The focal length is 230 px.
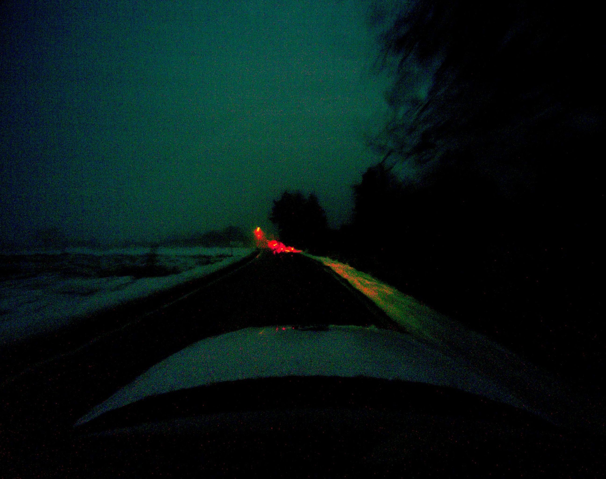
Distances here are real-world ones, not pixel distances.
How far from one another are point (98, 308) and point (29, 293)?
12.0ft

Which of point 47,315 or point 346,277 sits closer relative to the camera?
point 47,315

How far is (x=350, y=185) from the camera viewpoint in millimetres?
13763

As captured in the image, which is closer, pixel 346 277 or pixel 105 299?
pixel 105 299

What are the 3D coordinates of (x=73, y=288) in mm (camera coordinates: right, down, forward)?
(-7169, 1513, 6952)

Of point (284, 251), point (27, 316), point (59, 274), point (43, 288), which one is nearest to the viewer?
point (27, 316)

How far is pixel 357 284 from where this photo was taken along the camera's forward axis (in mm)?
7525

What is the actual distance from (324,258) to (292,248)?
34.5 ft

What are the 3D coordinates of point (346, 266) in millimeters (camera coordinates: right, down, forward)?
(2250, 1560, 12888)

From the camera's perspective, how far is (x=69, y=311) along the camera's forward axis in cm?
480

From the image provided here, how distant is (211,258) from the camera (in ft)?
66.2

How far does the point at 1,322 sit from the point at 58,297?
6.47ft

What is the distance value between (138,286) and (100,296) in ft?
4.39

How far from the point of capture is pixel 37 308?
494cm

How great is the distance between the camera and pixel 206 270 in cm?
1171

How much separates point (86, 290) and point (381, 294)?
8434mm

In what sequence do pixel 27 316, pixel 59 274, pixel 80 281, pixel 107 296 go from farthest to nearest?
pixel 59 274 > pixel 80 281 > pixel 107 296 > pixel 27 316

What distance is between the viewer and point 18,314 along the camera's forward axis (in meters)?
4.58

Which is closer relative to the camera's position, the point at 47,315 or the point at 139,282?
the point at 47,315

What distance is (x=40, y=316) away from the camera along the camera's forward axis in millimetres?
4540

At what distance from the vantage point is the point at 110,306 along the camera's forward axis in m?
5.08

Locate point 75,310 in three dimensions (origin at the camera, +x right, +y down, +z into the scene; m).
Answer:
(-4.96, 1.52, 4.85)

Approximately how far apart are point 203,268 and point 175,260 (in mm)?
7123
